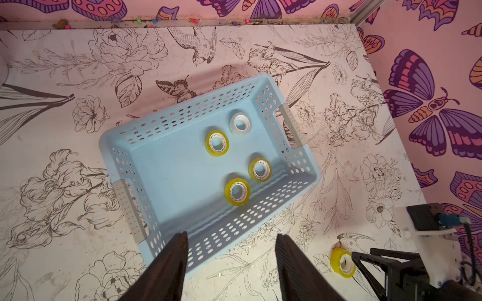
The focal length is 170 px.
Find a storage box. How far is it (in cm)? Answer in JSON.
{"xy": [169, 166], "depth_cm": 31.3}
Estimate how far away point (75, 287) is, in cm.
25.0
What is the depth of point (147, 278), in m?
0.063
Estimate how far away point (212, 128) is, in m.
0.347
